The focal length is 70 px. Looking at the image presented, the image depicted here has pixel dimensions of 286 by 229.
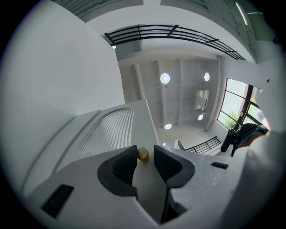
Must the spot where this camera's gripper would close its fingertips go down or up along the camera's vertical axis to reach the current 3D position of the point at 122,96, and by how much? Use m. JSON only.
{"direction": "up", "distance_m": 0.493}

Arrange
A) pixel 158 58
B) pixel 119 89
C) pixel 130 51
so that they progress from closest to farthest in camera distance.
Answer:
pixel 119 89 < pixel 130 51 < pixel 158 58

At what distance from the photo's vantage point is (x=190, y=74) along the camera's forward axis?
3571mm

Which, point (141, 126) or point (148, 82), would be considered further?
point (148, 82)

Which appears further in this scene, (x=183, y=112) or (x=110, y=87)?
(x=183, y=112)

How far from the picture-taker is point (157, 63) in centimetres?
342.1

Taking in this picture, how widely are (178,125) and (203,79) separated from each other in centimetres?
417.0

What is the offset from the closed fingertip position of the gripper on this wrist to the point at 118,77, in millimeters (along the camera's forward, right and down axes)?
(1486, -687, -997)

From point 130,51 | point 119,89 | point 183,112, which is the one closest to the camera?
point 119,89

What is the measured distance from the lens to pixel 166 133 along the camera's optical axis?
551.8 centimetres

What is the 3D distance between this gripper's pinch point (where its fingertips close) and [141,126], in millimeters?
69

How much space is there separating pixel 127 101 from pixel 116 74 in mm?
3169

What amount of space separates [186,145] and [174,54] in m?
6.05

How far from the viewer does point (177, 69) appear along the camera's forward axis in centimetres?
349.7

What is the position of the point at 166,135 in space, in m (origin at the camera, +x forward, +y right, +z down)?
(5.511, 1.951, 1.948)

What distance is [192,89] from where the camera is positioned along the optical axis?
401.4cm

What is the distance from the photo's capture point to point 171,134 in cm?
549.6

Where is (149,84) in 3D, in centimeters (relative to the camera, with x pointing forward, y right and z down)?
(406.2, 35.2, -180.6)

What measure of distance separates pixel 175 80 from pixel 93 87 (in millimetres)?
4476

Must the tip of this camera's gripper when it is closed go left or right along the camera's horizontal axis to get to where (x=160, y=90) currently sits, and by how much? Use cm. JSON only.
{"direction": "right", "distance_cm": 106.0}

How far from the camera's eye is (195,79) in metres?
3.66

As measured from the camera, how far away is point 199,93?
154.70 inches

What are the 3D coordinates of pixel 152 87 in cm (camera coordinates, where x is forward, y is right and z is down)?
(413.1, 55.7, -168.6)

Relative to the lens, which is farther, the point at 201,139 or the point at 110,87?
the point at 201,139

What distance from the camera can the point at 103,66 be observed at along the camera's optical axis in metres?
0.86

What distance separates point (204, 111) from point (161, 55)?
5.10 metres

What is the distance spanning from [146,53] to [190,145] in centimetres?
646.3
